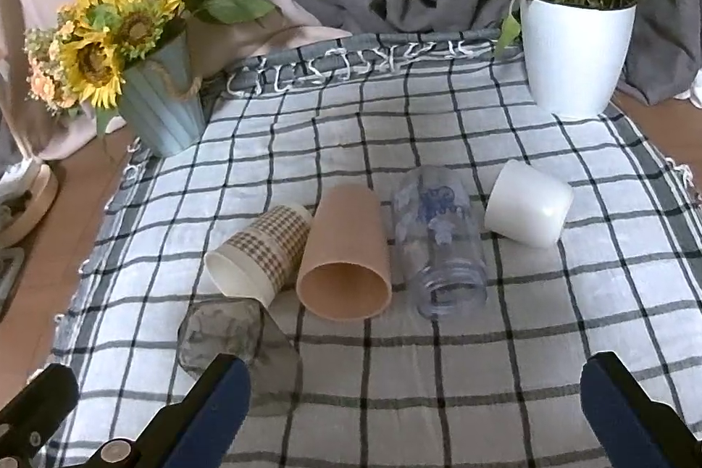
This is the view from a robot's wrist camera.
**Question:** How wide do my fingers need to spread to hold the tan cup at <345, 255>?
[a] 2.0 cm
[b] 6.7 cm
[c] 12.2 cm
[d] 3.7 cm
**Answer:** [b] 6.7 cm

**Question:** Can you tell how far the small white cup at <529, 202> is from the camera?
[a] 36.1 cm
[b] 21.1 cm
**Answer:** [a] 36.1 cm

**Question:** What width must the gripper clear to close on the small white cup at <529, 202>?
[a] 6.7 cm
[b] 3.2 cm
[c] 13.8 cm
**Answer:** [a] 6.7 cm

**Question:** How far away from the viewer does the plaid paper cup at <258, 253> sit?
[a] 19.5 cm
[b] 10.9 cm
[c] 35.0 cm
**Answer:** [c] 35.0 cm

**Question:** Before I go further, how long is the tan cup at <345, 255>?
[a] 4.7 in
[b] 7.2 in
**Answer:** [a] 4.7 in

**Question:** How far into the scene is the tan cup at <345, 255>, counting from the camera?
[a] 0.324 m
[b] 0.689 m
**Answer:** [a] 0.324 m

